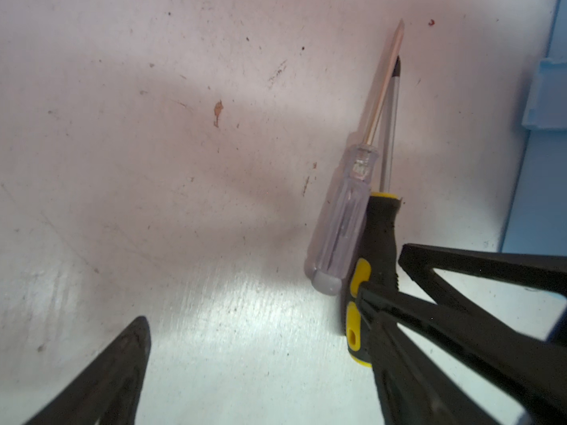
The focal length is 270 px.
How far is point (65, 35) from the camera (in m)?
0.099
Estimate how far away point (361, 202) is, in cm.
14.3
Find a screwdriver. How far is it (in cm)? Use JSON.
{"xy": [352, 197], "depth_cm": 14.4}
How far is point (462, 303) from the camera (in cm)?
13.2
